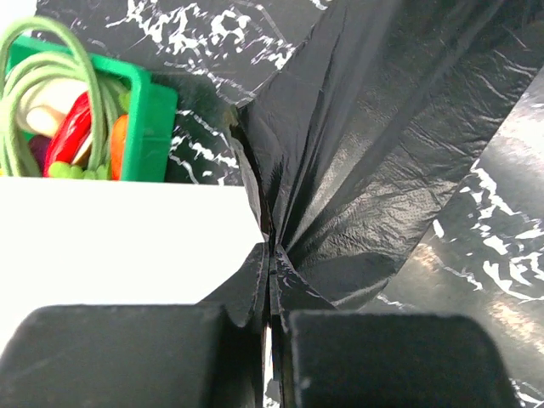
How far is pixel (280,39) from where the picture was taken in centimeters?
28.4 cm
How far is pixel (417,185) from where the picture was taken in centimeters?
24.2 cm
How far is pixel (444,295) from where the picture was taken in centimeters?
24.7 cm
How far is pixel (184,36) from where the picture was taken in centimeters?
33.5 cm
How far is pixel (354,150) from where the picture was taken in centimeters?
24.8 cm
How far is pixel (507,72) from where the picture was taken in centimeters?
21.0 cm
